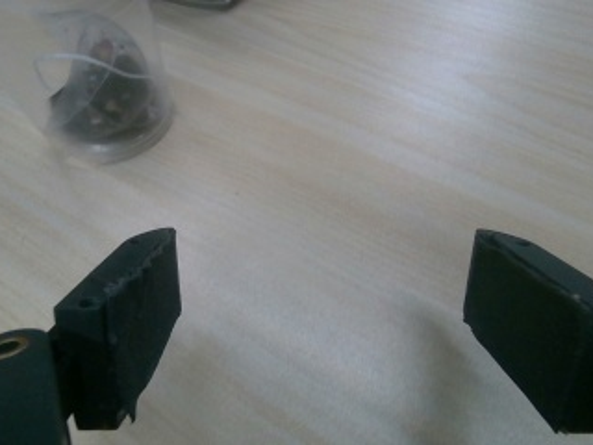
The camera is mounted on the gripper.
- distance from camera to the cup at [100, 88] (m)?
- About 0.132 m.
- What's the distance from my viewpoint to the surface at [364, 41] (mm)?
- About 191 mm.
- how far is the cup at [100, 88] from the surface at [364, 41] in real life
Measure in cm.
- About 12.0 cm.
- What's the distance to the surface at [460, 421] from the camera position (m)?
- About 0.106 m.
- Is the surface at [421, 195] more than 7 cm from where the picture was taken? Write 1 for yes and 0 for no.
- 1
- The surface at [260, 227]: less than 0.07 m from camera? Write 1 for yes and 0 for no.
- 0
